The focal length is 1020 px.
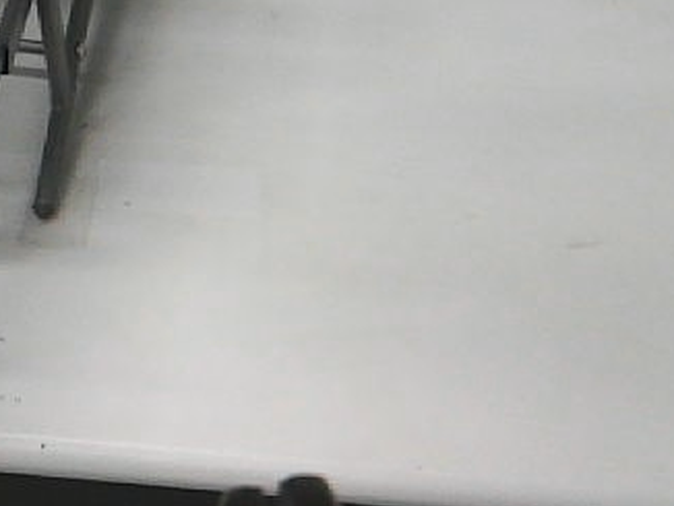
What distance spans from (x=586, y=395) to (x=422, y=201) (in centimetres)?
11.6

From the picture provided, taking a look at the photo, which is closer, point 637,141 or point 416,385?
point 416,385

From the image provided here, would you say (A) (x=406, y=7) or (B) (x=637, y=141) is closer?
(B) (x=637, y=141)

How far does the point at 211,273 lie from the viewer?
445 millimetres

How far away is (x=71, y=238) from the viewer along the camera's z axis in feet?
1.48

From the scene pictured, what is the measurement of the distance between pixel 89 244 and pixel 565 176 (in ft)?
0.74

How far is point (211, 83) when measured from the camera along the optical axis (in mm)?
510

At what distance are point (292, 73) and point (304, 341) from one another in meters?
0.16

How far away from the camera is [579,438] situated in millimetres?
414

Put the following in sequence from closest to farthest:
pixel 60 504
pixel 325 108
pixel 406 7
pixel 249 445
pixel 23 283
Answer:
pixel 249 445 → pixel 23 283 → pixel 325 108 → pixel 406 7 → pixel 60 504

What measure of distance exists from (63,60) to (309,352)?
6.92 inches

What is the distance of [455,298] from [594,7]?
208 millimetres

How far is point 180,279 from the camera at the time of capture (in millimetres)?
441

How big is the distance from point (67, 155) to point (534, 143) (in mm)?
224

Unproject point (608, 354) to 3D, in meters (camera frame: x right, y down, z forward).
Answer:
(0.114, 0.043, 0.438)

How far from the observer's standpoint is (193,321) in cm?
43.0

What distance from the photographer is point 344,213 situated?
1.541ft

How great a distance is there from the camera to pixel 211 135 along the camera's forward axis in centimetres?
49.1

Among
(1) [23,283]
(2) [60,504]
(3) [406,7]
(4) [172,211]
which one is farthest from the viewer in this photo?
(2) [60,504]

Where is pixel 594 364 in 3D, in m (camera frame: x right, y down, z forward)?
(0.107, 0.047, 0.434)

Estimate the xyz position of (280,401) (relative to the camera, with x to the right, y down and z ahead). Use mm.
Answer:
(-23, 61, 412)

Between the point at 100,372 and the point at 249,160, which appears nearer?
the point at 100,372

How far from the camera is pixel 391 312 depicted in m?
0.44
